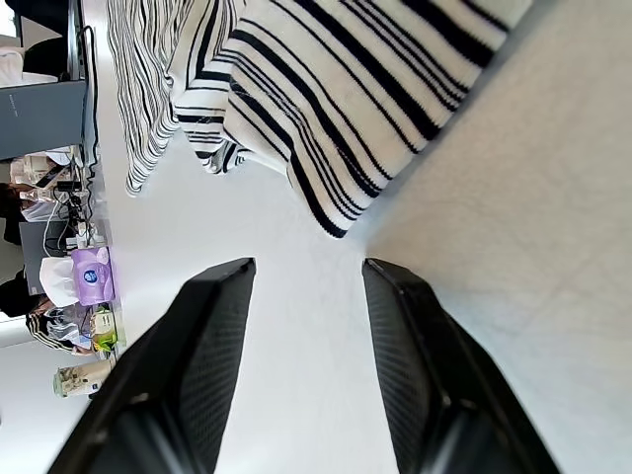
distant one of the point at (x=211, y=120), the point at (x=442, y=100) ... point at (x=211, y=120)
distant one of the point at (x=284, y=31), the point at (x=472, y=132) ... point at (x=284, y=31)
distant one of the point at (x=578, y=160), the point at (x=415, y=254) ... point at (x=415, y=254)
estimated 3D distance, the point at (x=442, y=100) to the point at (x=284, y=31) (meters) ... 0.055
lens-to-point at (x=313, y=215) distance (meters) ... 0.106
